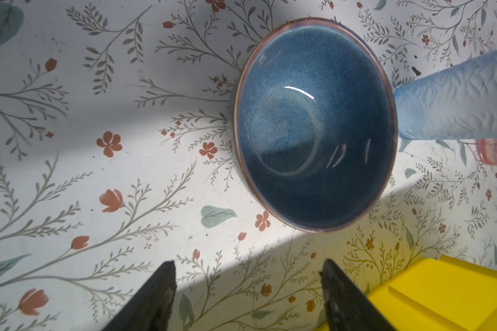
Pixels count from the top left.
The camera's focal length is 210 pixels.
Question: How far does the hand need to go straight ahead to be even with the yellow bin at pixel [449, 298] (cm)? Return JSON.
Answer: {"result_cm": 6.2}

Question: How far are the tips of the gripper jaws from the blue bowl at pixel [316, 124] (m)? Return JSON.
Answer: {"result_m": 0.158}

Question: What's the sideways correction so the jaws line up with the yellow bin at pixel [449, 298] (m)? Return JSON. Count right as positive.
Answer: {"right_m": 0.201}

